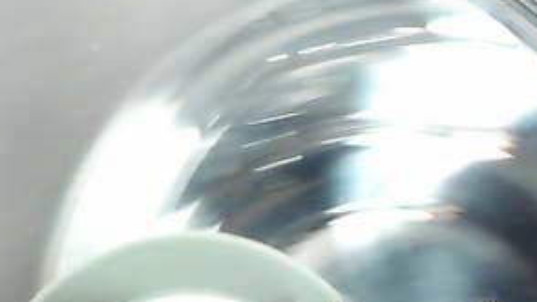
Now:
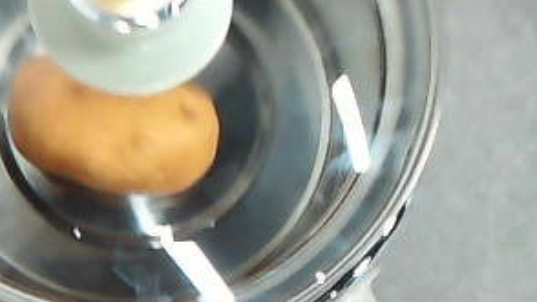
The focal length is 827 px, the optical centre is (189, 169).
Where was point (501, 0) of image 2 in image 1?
out of view
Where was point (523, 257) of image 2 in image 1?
out of view
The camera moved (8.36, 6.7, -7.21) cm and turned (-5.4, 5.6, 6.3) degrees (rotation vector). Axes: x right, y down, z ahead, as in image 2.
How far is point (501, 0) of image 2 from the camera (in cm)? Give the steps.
Same point in image 1: out of view, so can't triangulate
Depth by eye ~ 48.0 cm
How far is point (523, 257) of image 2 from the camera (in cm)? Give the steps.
Same point in image 1: out of view, so can't triangulate
Depth by eye ~ 44.6 cm
